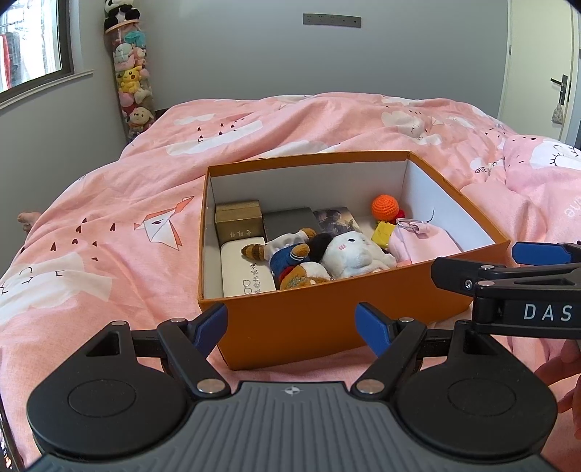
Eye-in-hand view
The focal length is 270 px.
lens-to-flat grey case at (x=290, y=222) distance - 14.2 in
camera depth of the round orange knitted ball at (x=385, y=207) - 14.7 in
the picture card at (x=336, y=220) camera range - 14.9 in
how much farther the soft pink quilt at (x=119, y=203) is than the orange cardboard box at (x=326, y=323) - 7.8 in
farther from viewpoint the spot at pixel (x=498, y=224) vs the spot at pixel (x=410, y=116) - the spot at pixel (x=410, y=116)
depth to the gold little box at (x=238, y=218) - 12.9 in
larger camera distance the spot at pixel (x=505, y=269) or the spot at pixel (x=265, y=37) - the spot at pixel (x=265, y=37)
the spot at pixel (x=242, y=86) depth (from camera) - 68.2 in
